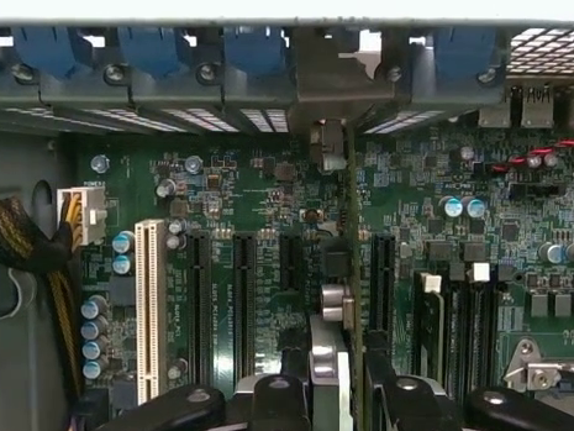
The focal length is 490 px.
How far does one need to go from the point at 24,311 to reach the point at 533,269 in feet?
0.704

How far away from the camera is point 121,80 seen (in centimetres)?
10.5

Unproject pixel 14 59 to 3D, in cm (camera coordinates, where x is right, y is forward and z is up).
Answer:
(-5.8, 10.3, 3.3)

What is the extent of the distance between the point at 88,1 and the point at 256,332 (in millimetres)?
178

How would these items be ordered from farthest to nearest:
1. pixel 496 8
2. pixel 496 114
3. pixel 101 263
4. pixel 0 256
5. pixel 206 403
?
1. pixel 101 263
2. pixel 496 114
3. pixel 0 256
4. pixel 206 403
5. pixel 496 8

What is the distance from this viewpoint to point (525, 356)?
0.219 metres

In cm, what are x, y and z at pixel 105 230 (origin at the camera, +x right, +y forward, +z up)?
(-8.1, 21.8, -0.7)

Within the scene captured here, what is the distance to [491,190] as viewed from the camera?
214 millimetres

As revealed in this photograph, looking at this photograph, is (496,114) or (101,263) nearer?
(496,114)

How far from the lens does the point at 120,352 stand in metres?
0.223

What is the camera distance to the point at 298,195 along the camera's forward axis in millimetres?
215

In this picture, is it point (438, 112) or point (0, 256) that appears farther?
point (0, 256)

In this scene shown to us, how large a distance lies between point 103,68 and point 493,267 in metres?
0.173

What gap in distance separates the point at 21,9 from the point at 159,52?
0.099 feet

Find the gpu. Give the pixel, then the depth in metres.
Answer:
[328,369], 0.131 metres

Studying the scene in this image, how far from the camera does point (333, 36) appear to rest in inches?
4.03

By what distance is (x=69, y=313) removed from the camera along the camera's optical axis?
21.0 cm

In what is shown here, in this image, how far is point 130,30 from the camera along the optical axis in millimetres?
88
